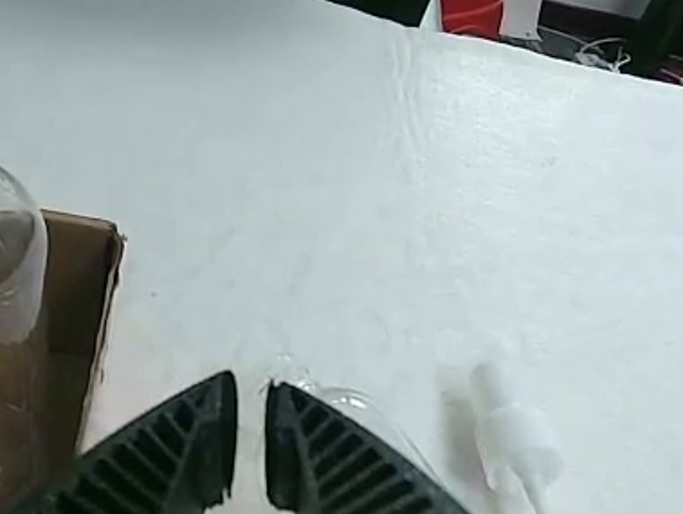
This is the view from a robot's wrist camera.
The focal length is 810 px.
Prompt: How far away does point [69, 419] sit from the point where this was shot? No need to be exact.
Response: 24 cm

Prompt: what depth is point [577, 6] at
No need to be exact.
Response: 224 cm

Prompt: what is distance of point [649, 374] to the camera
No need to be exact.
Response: 32 cm

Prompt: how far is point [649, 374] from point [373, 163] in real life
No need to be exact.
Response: 14 cm

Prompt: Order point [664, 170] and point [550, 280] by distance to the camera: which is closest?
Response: point [550, 280]

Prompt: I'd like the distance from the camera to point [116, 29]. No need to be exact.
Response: 39 cm

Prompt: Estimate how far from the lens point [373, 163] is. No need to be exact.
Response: 36 cm

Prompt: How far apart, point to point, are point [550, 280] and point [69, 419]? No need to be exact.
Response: 20 cm

